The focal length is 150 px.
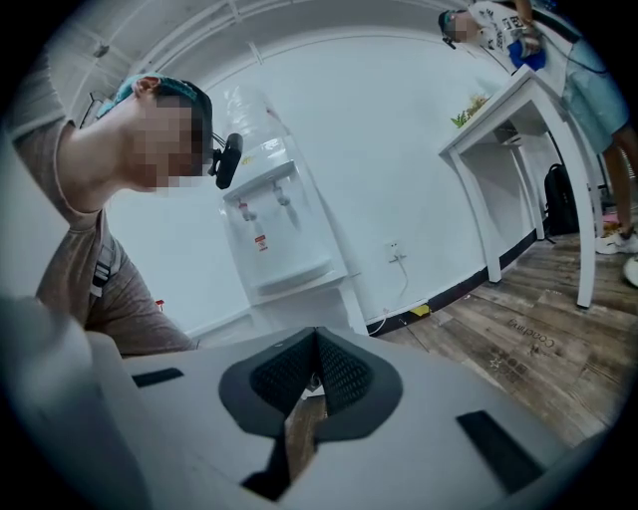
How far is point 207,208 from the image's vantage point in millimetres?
727

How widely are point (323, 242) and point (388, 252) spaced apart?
0.380 metres

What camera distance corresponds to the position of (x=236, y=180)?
0.393 meters

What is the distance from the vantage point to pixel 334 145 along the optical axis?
0.641 meters

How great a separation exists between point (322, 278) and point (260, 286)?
6.47 inches

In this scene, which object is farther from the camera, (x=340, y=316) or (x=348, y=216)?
(x=348, y=216)

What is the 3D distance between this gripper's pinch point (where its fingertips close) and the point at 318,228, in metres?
0.298

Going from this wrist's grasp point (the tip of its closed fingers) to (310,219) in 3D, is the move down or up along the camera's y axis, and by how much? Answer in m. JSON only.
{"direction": "up", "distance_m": 0.147}

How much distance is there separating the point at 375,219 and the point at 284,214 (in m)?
0.412

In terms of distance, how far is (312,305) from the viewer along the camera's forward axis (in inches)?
22.24

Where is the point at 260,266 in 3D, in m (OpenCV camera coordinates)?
(-0.169, 0.038, 0.427)

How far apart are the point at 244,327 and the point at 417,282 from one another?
2.366ft

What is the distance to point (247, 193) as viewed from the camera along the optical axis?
0.423m

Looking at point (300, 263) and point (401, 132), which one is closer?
point (300, 263)

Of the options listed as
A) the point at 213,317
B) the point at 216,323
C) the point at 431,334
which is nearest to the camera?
the point at 216,323

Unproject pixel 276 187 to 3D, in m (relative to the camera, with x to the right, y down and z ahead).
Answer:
(-0.107, -0.171, 0.364)

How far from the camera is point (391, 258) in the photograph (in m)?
0.629

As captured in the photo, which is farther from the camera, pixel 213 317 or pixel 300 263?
pixel 213 317

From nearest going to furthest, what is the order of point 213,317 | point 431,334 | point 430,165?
point 431,334 → point 430,165 → point 213,317

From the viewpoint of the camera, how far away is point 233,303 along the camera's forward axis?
0.701 meters

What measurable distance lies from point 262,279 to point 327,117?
862 millimetres

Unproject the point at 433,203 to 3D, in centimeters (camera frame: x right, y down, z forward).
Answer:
(55.0, -23.9, 59.7)

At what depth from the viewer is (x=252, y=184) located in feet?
1.322

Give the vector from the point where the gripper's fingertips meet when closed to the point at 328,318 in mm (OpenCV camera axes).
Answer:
(49, 205, 464)

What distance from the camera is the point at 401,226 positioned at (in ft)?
2.034

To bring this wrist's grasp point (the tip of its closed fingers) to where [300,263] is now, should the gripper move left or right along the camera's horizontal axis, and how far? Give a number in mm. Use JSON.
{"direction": "left", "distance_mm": 41}

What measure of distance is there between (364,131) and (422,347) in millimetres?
1002
